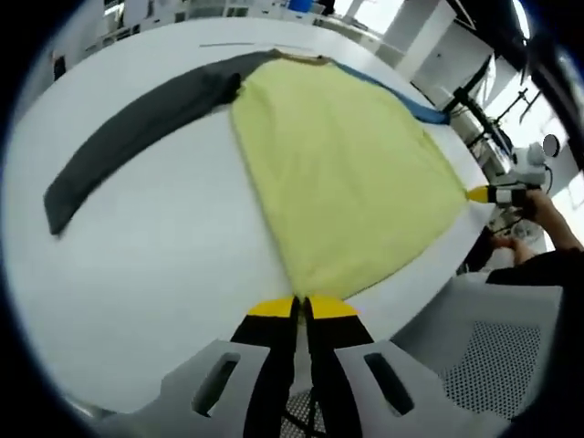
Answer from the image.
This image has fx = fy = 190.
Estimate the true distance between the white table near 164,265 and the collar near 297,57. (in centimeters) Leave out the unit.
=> 40.0
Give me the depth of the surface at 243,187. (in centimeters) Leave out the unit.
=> 14.7
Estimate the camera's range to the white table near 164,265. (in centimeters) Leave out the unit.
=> 10.5
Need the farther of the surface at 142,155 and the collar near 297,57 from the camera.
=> collar near 297,57
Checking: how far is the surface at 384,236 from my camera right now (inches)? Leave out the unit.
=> 6.4
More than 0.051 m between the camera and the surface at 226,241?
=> yes
